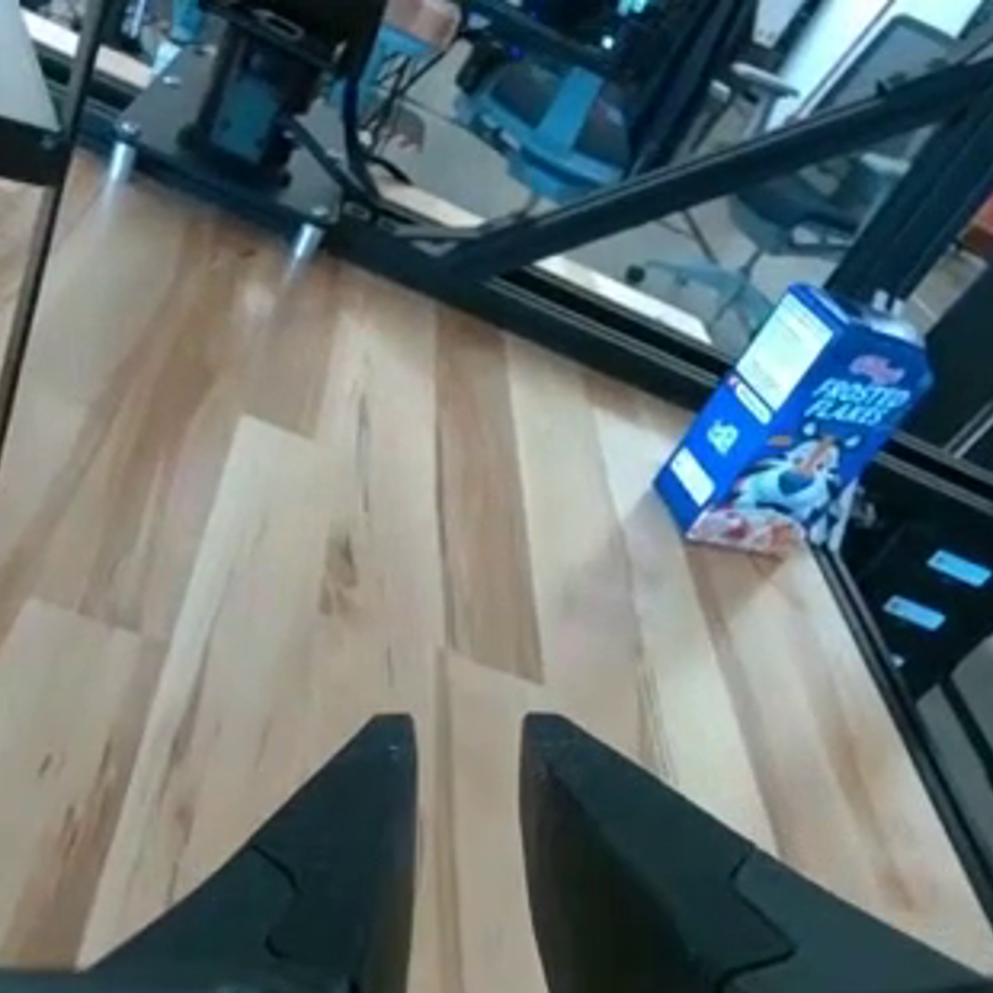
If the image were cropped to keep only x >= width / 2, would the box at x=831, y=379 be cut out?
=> no
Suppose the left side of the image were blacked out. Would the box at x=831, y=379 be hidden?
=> no
